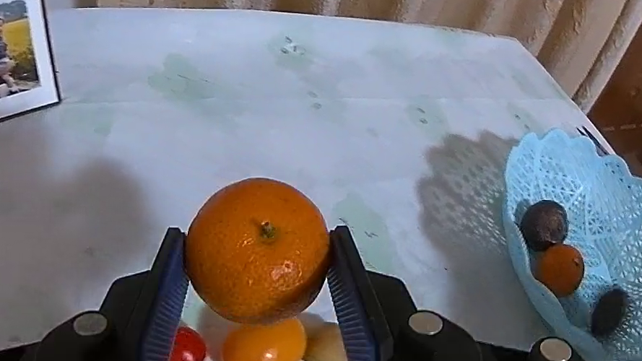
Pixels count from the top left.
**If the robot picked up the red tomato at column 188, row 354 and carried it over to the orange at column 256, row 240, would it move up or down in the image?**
up

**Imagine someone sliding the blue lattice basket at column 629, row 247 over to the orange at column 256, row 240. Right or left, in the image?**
left

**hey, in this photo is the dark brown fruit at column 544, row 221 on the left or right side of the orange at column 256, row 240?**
right

